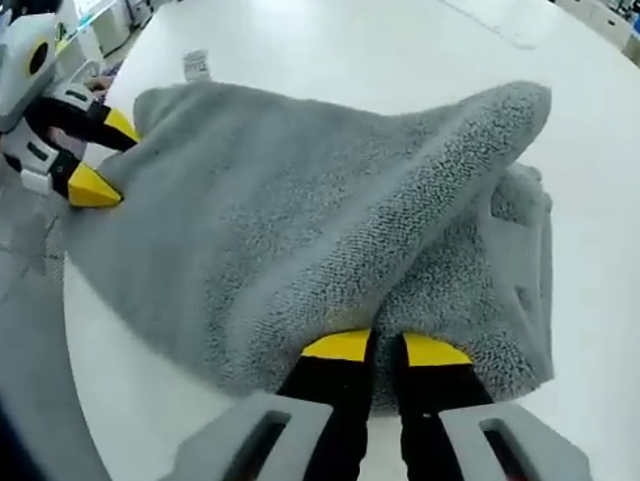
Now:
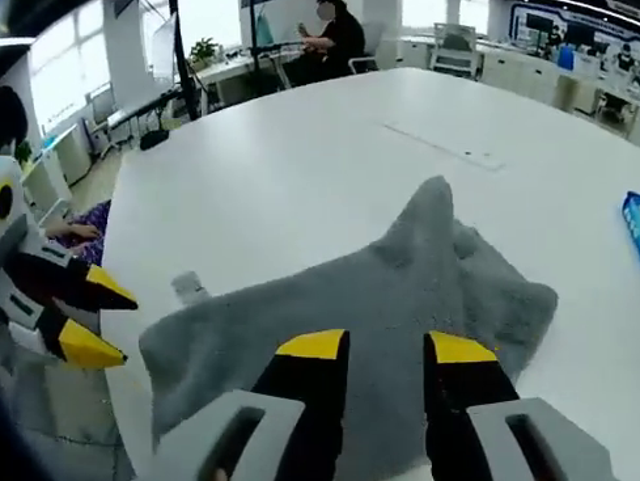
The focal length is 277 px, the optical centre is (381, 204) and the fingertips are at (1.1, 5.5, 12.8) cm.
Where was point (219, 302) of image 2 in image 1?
[215, 87]
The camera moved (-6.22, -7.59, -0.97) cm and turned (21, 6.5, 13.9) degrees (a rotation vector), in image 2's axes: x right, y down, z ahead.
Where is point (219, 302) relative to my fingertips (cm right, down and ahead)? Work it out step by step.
Same point in image 1: (215, 87)
Lens distortion: too large to triangulate
Depth ≈ 20.7 cm
Right of the camera ≈ -14.5 cm
Down from the camera ≈ 8.7 cm
From the fingertips = (right, down, depth) - fingertips = (-14.5, 8.7, 20.7) - (1.1, 5.5, 12.8) = (-15.6, 3.2, 7.9) cm
Between the fingers? no
